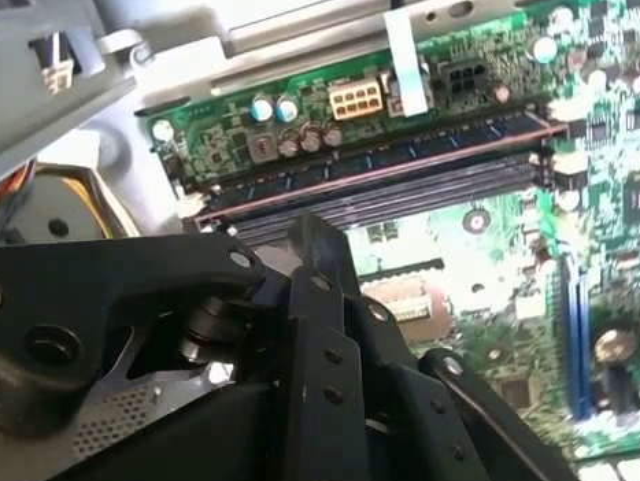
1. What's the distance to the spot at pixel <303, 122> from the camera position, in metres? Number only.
0.216
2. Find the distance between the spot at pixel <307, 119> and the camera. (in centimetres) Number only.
21.6
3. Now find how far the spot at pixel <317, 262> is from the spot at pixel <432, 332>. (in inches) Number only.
5.8
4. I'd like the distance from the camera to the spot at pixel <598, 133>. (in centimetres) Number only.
22.0
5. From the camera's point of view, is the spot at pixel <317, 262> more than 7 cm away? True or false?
true
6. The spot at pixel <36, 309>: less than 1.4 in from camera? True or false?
false
